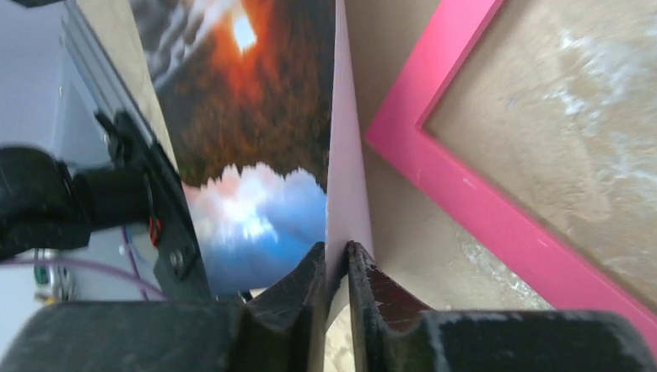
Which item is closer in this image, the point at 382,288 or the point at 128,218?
the point at 382,288

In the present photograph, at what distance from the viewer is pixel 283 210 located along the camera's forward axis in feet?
0.854

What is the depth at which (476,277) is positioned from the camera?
175 millimetres

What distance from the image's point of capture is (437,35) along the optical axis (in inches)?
5.98

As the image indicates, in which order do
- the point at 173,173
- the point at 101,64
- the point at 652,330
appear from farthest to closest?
the point at 101,64
the point at 173,173
the point at 652,330

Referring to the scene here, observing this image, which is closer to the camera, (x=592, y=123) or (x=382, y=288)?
(x=382, y=288)

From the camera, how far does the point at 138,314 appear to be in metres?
0.035

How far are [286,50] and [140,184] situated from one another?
23.2cm

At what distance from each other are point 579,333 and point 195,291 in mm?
379

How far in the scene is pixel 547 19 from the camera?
13.9 cm

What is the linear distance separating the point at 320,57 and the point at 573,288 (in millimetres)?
170

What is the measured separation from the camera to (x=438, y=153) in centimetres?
15.9

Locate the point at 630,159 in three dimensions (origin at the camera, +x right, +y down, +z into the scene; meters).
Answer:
(0.111, -0.010, 0.129)

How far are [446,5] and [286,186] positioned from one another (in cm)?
15.2

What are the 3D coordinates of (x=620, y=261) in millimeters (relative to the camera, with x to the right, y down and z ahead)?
(112, 29, 135)

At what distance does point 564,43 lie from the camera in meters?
0.137

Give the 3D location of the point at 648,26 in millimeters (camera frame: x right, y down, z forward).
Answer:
(110, -55, 120)

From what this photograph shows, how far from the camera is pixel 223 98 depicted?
287 mm

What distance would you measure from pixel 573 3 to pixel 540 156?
5.9cm

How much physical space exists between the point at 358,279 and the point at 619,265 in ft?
0.363

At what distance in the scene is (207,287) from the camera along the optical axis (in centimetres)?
35.2

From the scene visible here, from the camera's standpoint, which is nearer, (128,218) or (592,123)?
(592,123)

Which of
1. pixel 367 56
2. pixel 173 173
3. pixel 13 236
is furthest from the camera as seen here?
pixel 173 173
